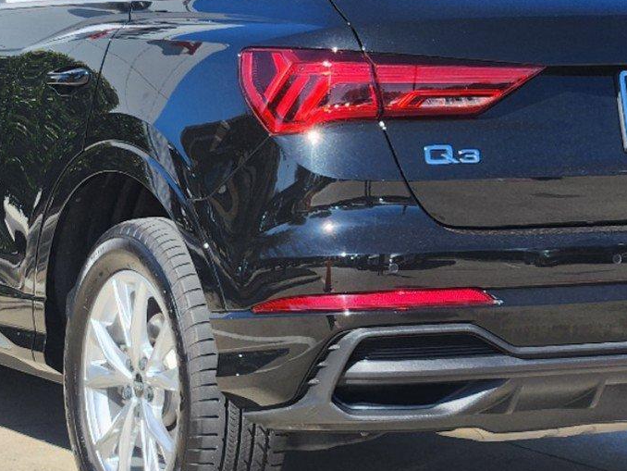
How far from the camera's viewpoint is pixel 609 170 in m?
4.70

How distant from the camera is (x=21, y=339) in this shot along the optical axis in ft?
19.0

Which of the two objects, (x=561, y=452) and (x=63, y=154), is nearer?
(x=63, y=154)

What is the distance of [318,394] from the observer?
4.59m

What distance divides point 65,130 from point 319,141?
105 centimetres

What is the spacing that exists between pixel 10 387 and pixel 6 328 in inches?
73.6

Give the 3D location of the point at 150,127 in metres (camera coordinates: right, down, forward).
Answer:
(-0.40, -0.26, 4.99)

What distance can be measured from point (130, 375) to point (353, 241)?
3.08 ft

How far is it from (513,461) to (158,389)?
5.44 ft

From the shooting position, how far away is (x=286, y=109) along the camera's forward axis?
463 centimetres

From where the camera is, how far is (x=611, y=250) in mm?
4687

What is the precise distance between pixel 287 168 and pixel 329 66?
0.25m

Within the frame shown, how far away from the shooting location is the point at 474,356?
4594 millimetres

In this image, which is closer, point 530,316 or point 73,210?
point 530,316

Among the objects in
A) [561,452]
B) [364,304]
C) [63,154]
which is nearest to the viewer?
[364,304]

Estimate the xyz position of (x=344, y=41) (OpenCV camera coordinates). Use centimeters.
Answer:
(7, -44, 459)

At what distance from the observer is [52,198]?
547 cm

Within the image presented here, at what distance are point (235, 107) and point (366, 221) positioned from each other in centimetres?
44

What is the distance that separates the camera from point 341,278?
14.9 feet

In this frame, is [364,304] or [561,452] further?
[561,452]

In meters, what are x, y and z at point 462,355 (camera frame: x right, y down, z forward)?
(0.33, 0.27, 4.59)

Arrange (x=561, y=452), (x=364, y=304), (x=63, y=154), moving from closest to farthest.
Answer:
(x=364, y=304) → (x=63, y=154) → (x=561, y=452)

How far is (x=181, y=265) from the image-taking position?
16.0ft
